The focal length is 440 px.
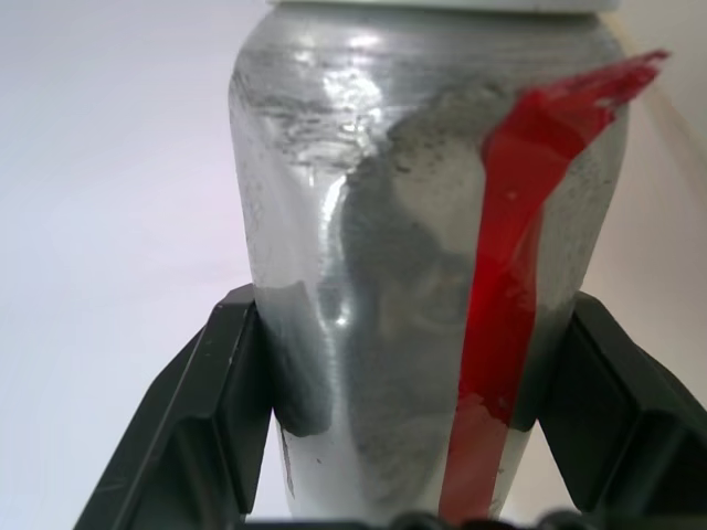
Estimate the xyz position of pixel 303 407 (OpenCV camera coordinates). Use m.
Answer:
(-0.008, 0.024, 0.072)

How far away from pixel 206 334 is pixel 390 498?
0.04 m

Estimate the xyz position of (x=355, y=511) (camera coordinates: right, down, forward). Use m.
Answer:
(0.000, 0.045, 0.079)

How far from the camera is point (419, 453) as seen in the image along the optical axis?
72 millimetres

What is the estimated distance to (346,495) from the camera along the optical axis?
0.08 meters

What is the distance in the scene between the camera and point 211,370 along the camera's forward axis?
6.4 cm

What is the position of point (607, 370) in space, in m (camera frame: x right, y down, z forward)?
(0.038, 0.016, 0.065)

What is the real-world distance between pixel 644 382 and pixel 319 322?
48 mm

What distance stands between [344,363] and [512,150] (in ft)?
0.13

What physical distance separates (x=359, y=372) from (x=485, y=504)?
46 millimetres

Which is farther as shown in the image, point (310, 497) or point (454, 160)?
point (310, 497)

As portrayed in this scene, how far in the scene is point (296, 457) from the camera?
8.2 centimetres

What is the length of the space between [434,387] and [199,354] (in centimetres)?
3.6

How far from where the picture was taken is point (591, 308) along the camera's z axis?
0.247 feet

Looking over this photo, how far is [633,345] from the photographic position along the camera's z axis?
6.9cm

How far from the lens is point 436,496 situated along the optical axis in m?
0.08

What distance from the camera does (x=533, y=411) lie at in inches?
3.06

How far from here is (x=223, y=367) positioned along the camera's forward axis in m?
0.07
